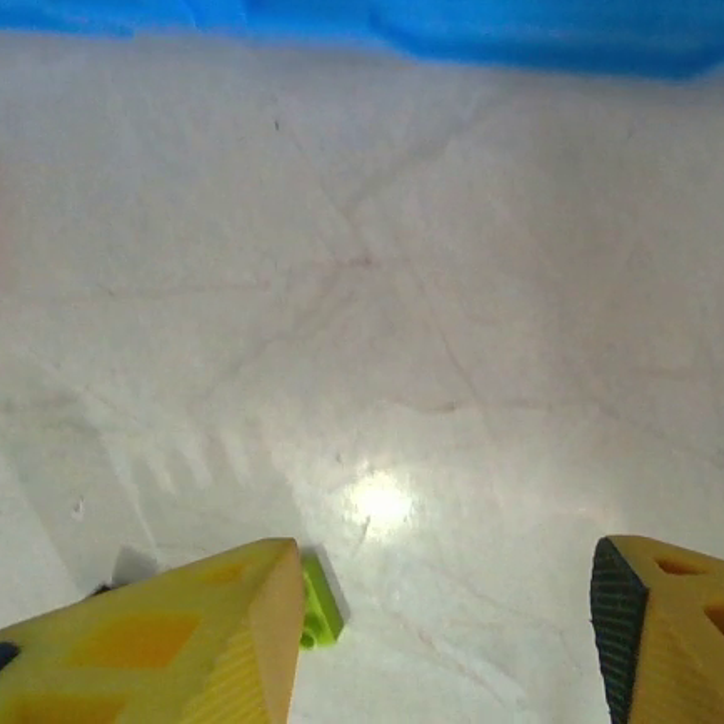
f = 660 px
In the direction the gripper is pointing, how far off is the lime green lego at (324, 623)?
Roughly 0.096 meters ahead of the tips.
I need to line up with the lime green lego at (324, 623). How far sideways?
0.043 meters to the left.
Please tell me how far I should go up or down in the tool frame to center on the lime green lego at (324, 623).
I'd say 0.127 meters down.
